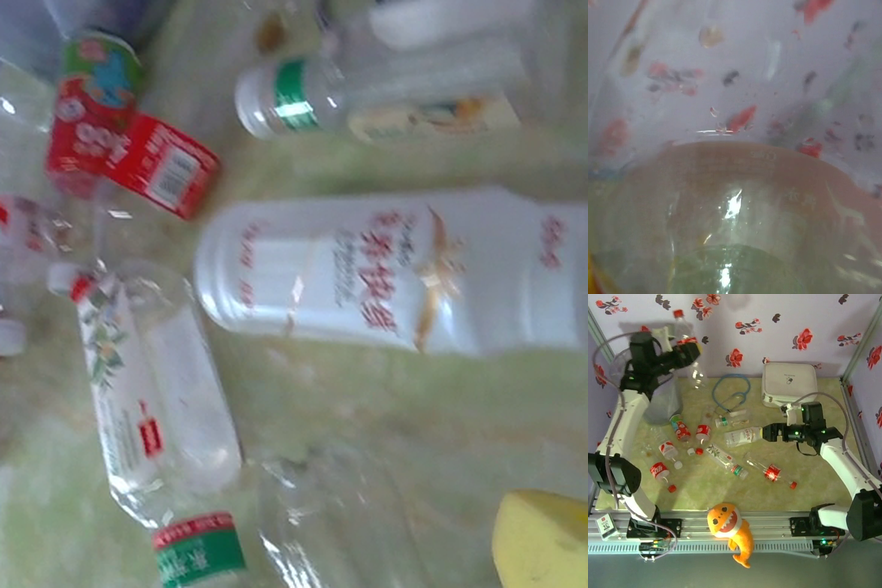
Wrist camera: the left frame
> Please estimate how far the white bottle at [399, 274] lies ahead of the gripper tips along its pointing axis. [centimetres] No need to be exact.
13
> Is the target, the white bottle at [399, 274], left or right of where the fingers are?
right
